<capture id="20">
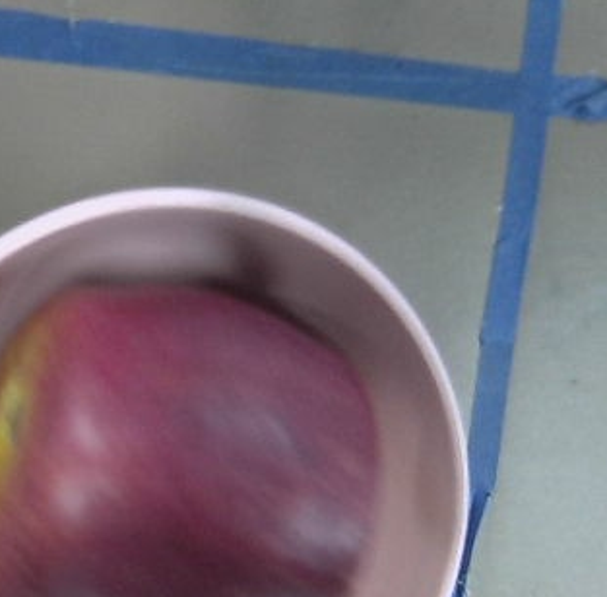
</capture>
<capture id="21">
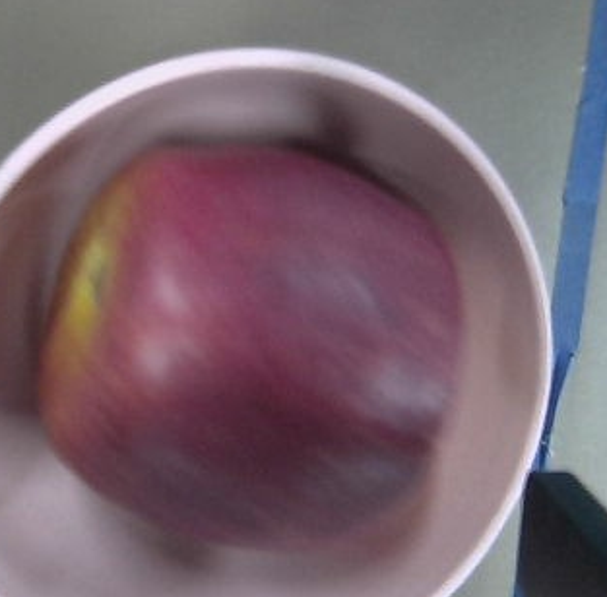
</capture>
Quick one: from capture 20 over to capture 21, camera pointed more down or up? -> Down
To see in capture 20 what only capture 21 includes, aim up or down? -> Down
